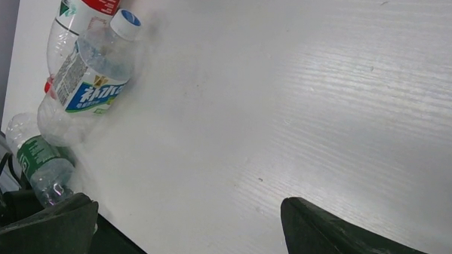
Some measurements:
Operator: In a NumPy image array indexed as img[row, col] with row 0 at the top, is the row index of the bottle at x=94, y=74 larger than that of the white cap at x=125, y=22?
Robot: yes
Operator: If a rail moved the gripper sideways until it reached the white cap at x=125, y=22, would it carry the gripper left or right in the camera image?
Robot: left
